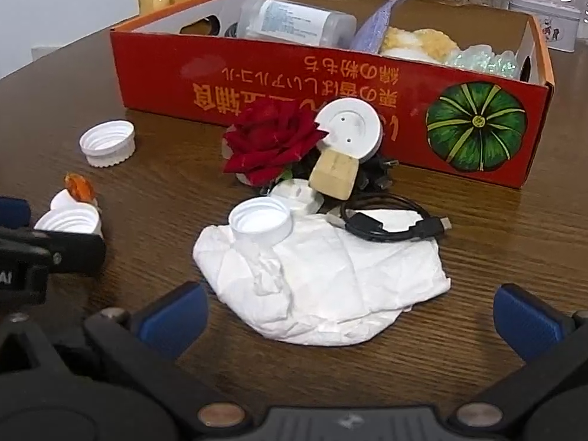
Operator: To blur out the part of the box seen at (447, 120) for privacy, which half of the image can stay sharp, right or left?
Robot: left
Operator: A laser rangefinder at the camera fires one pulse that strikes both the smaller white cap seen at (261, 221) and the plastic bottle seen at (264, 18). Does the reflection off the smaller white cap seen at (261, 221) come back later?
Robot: no
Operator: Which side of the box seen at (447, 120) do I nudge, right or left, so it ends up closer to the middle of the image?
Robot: right
